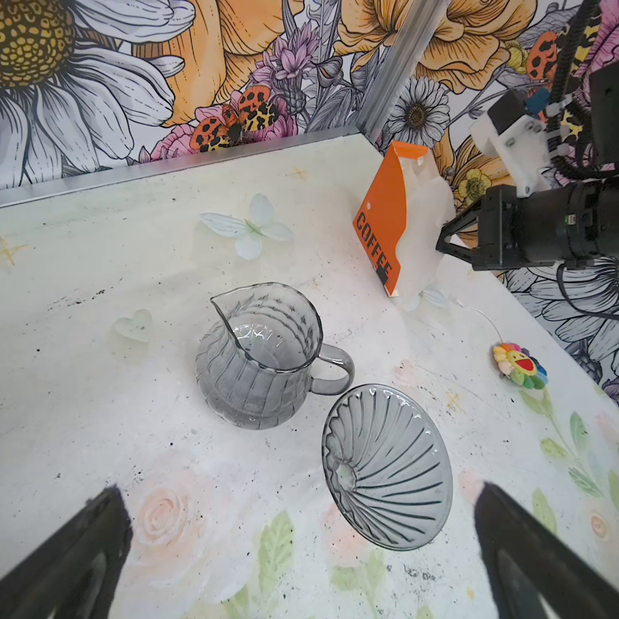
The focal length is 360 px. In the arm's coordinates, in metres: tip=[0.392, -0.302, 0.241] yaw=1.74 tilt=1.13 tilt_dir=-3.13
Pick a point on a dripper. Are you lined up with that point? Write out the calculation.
Dripper: pixel (391, 466)
Where the gripper would land, going straight down: (203, 562)
Error right in the picture ≈ 0.147 m
Error up in the picture ≈ 0.064 m
Picture right, in the arm's axes = (cos(yaw), sin(yaw)) = (cos(1.74), sin(1.74)) = (-0.168, 0.986)
Picture up, in the arm's axes = (-sin(yaw), cos(yaw)) = (-0.986, -0.168)
Move = error right × picture right + error up × picture up = 0.147 × (-0.168, 0.986) + 0.064 × (-0.986, -0.168) = (-0.088, 0.134) m
Goal = tip + move = (0.392, -0.302) + (-0.088, 0.134) = (0.304, -0.168) m
Distance to move = √((-0.088)² + 0.134²) = 0.160 m
Lined up (within 0.02 m)? 0.160 ≥ 0.02, so no
